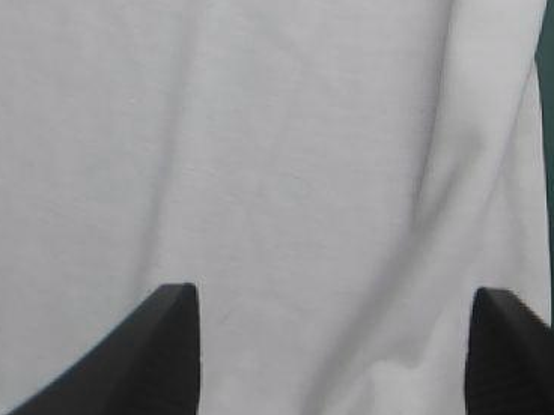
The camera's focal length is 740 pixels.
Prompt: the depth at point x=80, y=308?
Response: Approx. 13.1 inches.

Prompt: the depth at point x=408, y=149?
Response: Approx. 11.4 inches.

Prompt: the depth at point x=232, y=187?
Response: Approx. 12.2 inches.

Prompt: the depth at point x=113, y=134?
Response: Approx. 12.6 inches.

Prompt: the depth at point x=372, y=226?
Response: Approx. 11.7 inches.

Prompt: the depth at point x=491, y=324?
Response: Approx. 4.2 inches.

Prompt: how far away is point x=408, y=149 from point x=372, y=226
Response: Approx. 1.3 inches.

